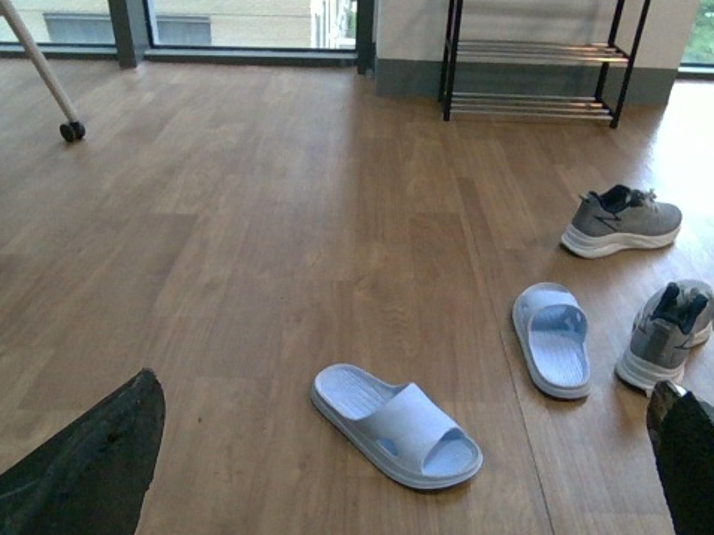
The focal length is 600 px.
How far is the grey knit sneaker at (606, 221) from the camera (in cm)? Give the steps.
Physical span ≈ 21.9 cm
Edges: (567, 228), (678, 210)
Span in pixels = √((678 - 567)² + (228 - 210)²) = 112 px
Distance from the camera = focal length · physical span / span in pixels = 600 · 21.9 / 112 = 117.3 cm
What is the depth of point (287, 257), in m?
1.080
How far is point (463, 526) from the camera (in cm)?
62.8
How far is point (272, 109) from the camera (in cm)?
181.7
